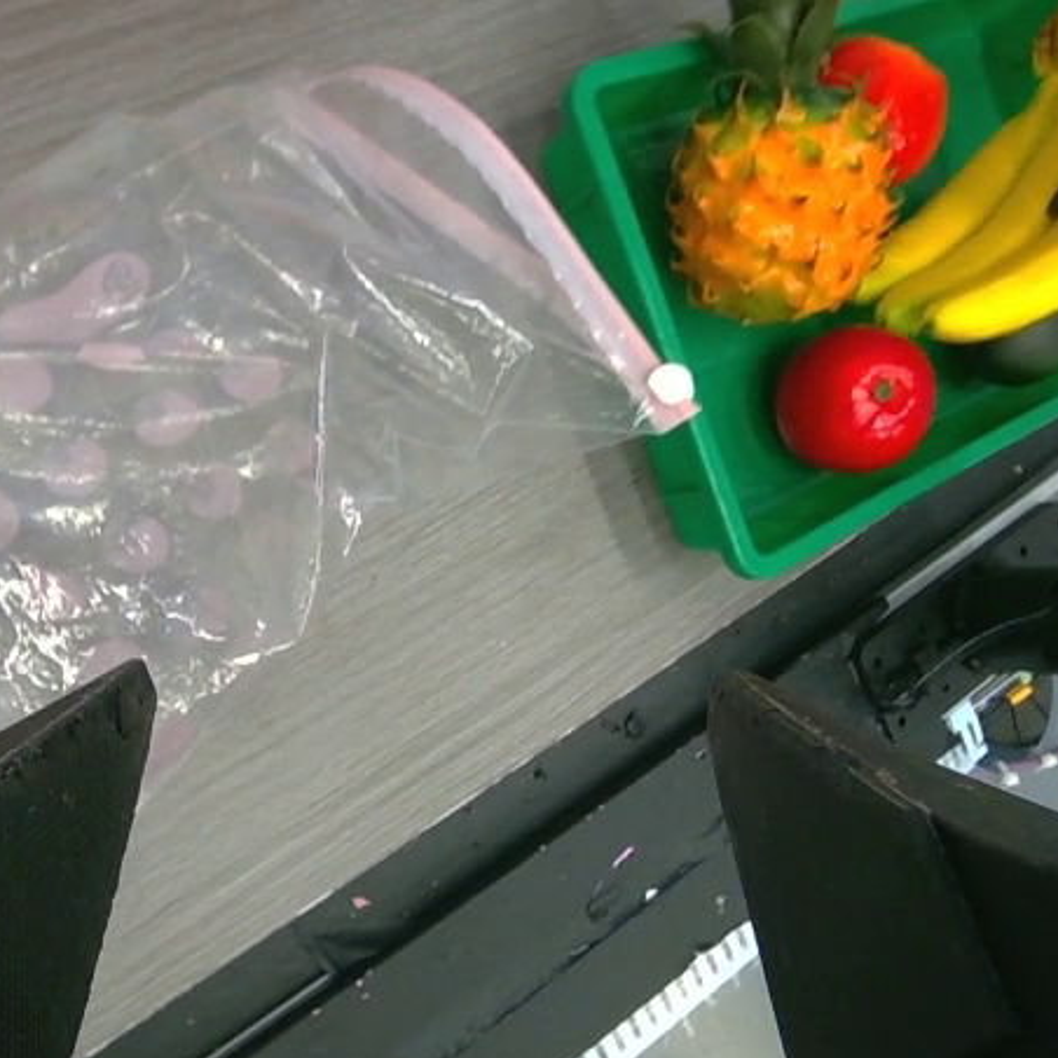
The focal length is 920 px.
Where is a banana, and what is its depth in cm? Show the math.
Pixel: (970, 197)
Edge pixels: (864, 300), (1056, 108)
Apparent span = sqrt((1056 - 864)**2 + (300 - 108)**2) = 272 px
Actual span ~ 13.6 cm
Depth = focal length * actual span / apparent span = 920 * 13.6 / 272 = 46.0 cm
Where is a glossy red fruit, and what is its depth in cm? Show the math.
Pixel: (857, 396)
Edge pixels: (778, 399), (935, 399)
Apparent span = 935 - 778 = 157 px
Actual span ~ 7.6 cm
Depth = focal length * actual span / apparent span = 920 * 7.6 / 157 = 44.5 cm
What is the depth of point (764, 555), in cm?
43.6
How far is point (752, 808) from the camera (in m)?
0.130
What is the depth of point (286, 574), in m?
0.409
